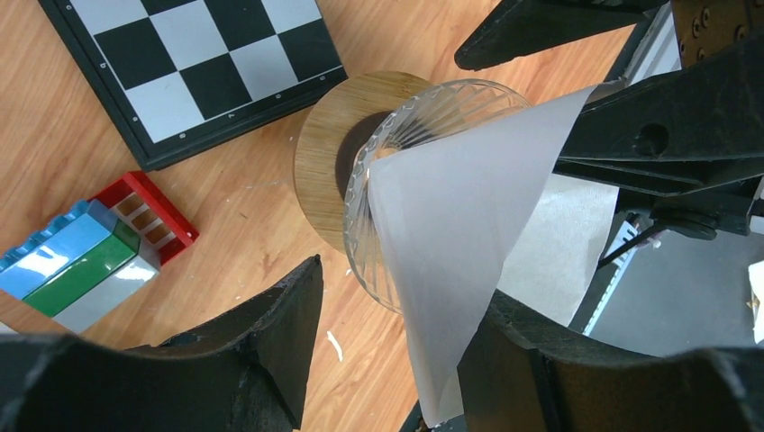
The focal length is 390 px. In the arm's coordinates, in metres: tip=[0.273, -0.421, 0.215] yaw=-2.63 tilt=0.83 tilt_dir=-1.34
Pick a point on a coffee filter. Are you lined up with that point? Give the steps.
Coffee filter: pixel (468, 207)
Spot straight below the gripper: (385, 265)
Gap right in the picture: about 0.011 m
Gap up in the picture: about 0.025 m
Picture right, in the arm's axes = (cos(yaw), sin(yaw)) = (cos(-2.63), sin(-2.63)) = (-0.872, -0.490)
Picture up, in the arm's axes = (-sin(yaw), cos(yaw)) = (0.490, -0.872)
Move = gap right * picture right + gap up * picture up = 0.011 * (-0.872, -0.490) + 0.025 * (0.490, -0.872) = (0.003, -0.027) m
Target = tip + move = (0.273, -0.421) + (0.003, -0.027) = (0.276, -0.448) m
Distance to move = sqrt(0.003^2 + (-0.027)^2) = 0.027 m
Lined up (within 0.02 m)? 0.027 >= 0.02, so no
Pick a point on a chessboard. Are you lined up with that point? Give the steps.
Chessboard: pixel (189, 64)
Spot straight below the gripper: (385, 265)
Gap right in the picture: about -0.092 m
Gap up in the picture: about 0.108 m
Picture right, in the arm's axes = (cos(yaw), sin(yaw)) = (cos(-2.63), sin(-2.63)) = (-0.872, -0.490)
Picture up, in the arm's axes = (-sin(yaw), cos(yaw)) = (0.490, -0.872)
Move = gap right * picture right + gap up * picture up = -0.092 * (-0.872, -0.490) + 0.108 * (0.490, -0.872) = (0.133, -0.049) m
Target = tip + move = (0.273, -0.421) + (0.133, -0.049) = (0.406, -0.470) m
Distance to move = sqrt(0.133^2 + (-0.049)^2) = 0.142 m
Lined up (within 0.02 m)? 0.142 >= 0.02, so no
